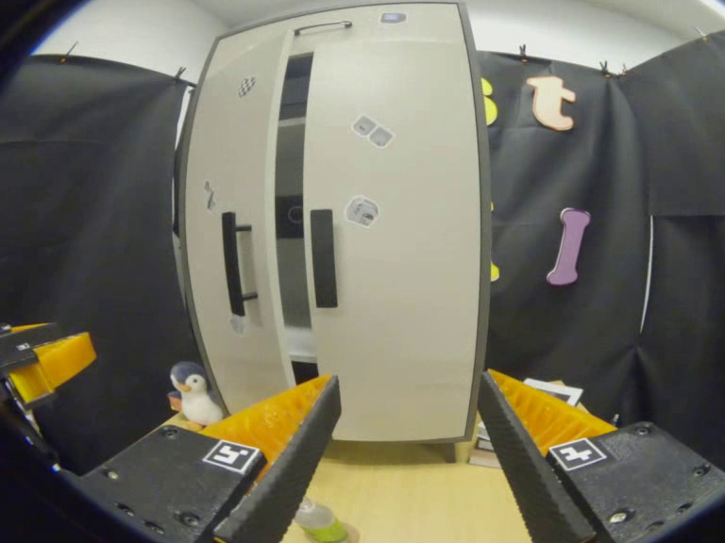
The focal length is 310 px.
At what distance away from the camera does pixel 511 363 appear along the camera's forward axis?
3.122 feet

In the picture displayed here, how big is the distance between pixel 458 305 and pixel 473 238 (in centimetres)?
11.1

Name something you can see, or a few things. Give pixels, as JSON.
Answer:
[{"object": "cabinet", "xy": [362, 24]}, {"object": "bench", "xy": [410, 508]}]

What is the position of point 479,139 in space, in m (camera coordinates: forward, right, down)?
(0.370, 0.162, -0.216)

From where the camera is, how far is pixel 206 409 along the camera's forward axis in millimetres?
649

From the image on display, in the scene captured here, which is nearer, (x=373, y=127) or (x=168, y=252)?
(x=373, y=127)

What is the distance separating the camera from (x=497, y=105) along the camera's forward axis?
82.5 cm

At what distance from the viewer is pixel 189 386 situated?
64.3 cm

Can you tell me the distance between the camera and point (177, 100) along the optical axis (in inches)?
36.32

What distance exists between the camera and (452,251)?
0.403 m

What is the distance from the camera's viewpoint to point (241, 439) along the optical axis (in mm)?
86

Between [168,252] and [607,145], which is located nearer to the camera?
[607,145]

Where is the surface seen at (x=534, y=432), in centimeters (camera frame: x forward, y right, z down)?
(8.2, 6.0, 6.8)

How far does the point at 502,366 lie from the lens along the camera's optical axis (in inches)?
37.77

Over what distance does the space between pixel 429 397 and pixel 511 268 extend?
25.03 inches

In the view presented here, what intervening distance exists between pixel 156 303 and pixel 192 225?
82.5cm

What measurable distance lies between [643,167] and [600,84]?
16.82 inches

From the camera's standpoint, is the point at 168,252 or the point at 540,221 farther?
the point at 168,252
